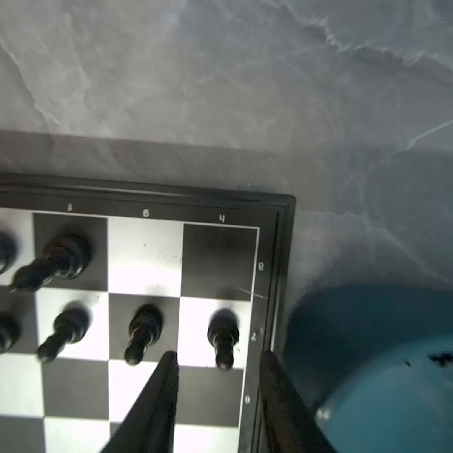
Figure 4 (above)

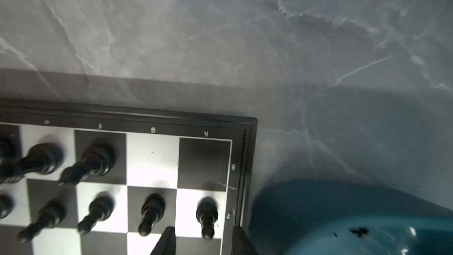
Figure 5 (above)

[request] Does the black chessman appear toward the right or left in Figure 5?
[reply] left
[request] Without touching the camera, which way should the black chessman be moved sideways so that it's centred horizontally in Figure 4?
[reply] right
